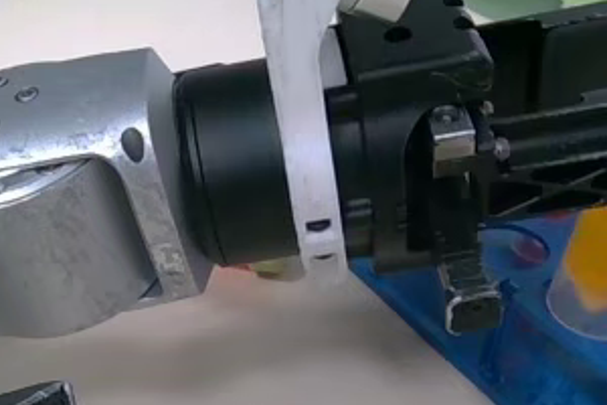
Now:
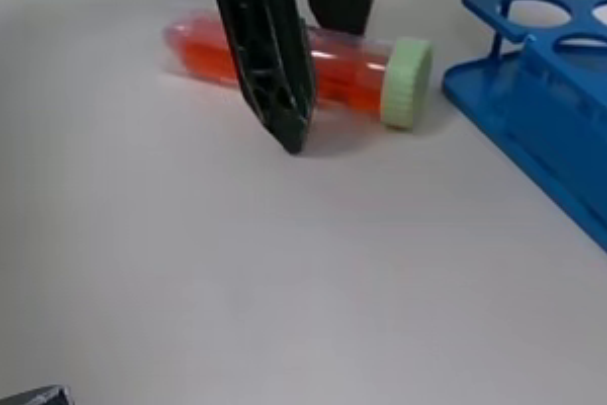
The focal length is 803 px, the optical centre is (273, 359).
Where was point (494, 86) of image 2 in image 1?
hidden
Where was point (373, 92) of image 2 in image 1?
hidden
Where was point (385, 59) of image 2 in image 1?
hidden
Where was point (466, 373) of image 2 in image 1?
out of view
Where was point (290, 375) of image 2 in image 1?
out of view
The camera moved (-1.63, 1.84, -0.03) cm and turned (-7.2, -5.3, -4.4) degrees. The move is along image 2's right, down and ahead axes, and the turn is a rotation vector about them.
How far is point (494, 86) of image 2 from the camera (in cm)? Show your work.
Same point in image 1: hidden, so can't triangulate
Depth ≈ 32.8 cm
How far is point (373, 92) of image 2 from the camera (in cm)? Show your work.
Same point in image 1: hidden, so can't triangulate
Depth ≈ 30.9 cm
